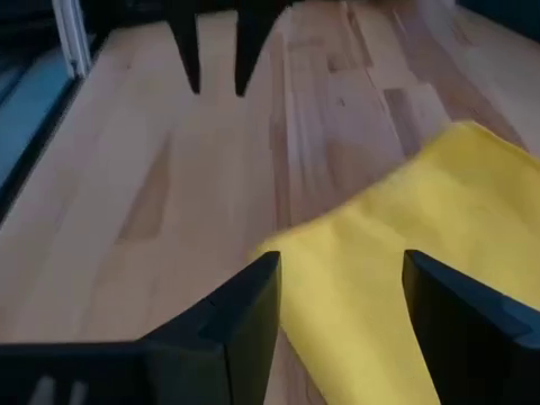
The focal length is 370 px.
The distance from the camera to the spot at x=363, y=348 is 7 in.
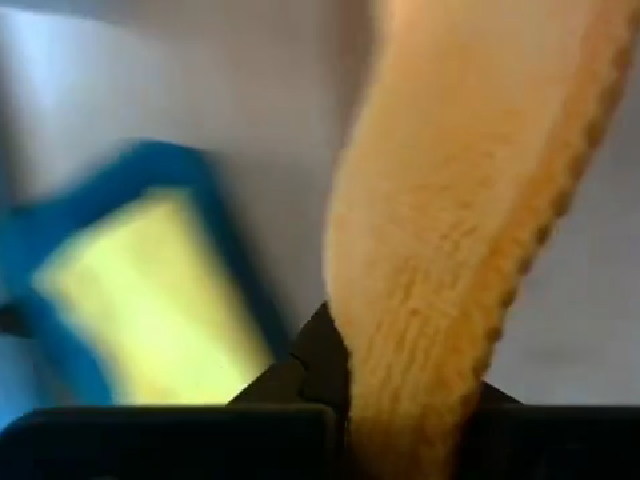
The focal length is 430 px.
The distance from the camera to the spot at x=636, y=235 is 11 in.
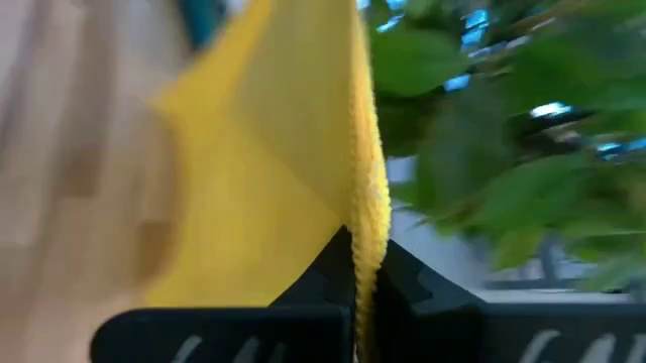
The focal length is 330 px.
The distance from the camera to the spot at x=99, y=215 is 14 in.
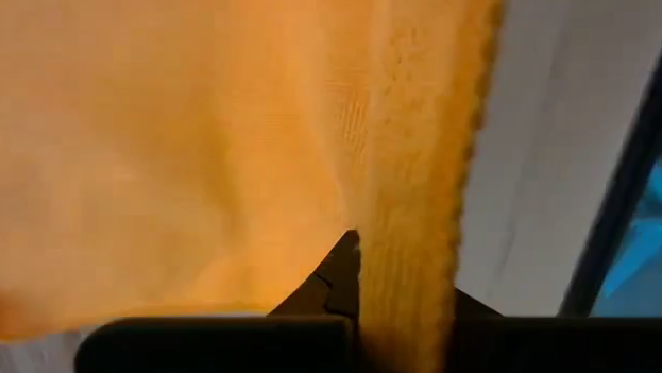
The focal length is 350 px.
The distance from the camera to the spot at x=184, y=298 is 7 in.
